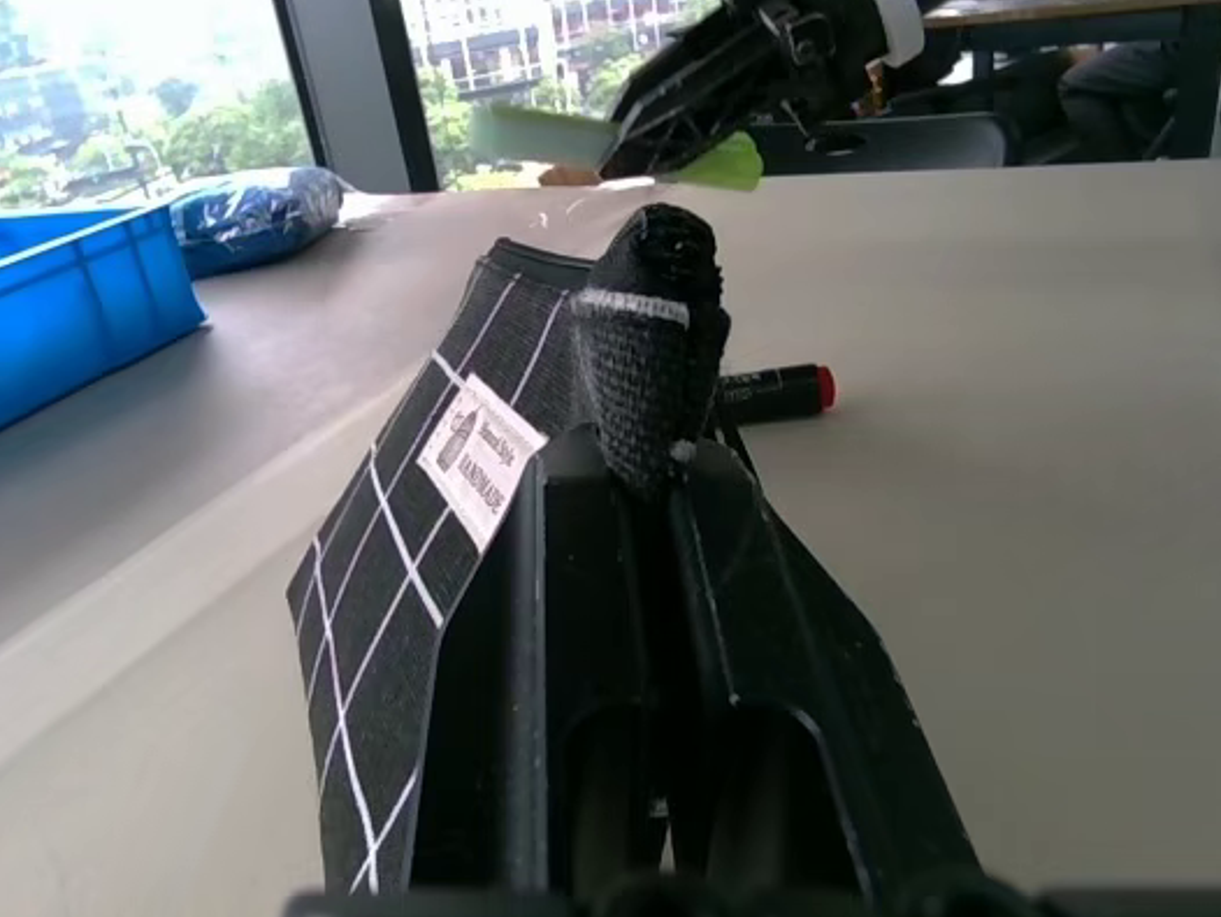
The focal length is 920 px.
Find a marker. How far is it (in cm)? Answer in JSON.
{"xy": [783, 391], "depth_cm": 32.4}
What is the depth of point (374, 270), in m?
0.637
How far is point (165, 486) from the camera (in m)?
0.377
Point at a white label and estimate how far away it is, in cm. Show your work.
Pixel: (479, 449)
Edge pixels: (449, 505), (510, 409)
Apparent span = sqrt((510 - 449)**2 + (505 - 409)**2) = 114 px
Actual span ~ 2.2 cm
Distance from the camera = focal length * actual span / apparent span = 920 * 2.2 / 114 = 17.8 cm
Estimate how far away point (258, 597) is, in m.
0.290
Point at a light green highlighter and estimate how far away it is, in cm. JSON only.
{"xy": [493, 133], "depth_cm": 35.1}
